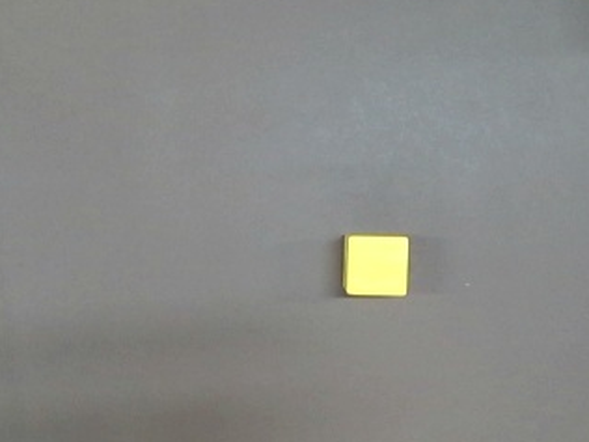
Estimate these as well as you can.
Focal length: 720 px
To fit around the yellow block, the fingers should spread 5.6 centimeters.
